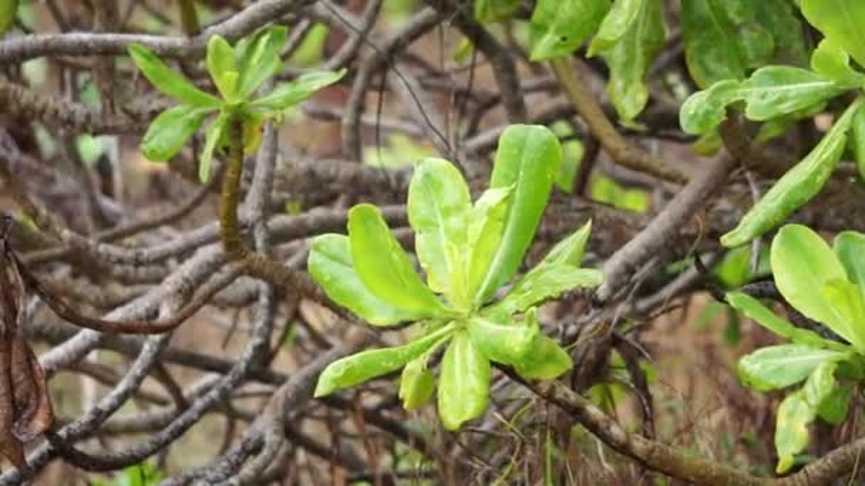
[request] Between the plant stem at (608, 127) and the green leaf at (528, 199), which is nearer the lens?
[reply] the green leaf
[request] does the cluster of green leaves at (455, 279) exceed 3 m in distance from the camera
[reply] nope
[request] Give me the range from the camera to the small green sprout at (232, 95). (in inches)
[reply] 63.7 in
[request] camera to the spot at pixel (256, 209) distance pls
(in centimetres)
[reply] 194.7 cm
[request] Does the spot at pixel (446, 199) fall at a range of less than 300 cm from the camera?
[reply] yep
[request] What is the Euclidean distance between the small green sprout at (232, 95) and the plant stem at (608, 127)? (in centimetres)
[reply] 51.1 cm
